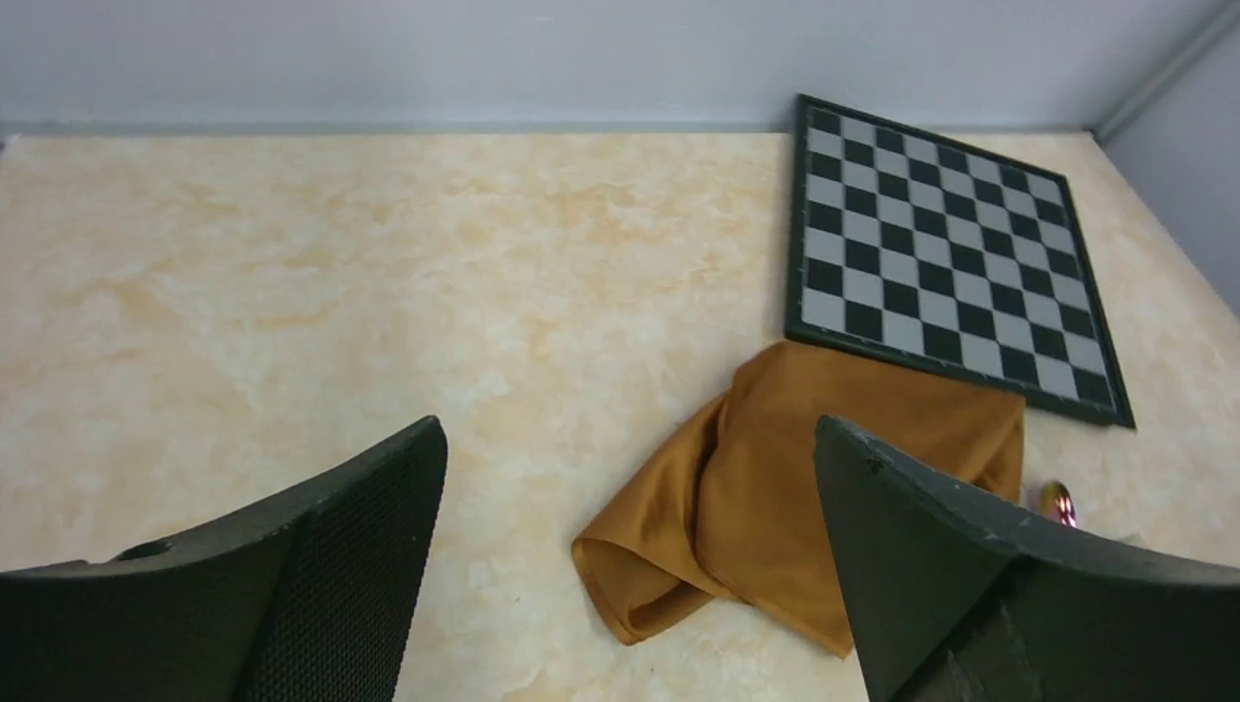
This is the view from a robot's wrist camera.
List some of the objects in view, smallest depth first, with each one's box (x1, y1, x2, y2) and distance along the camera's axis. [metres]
- brown cloth: [572, 342, 1024, 657]; 0.405 m
- black and white checkerboard: [785, 97, 1135, 427]; 0.584 m

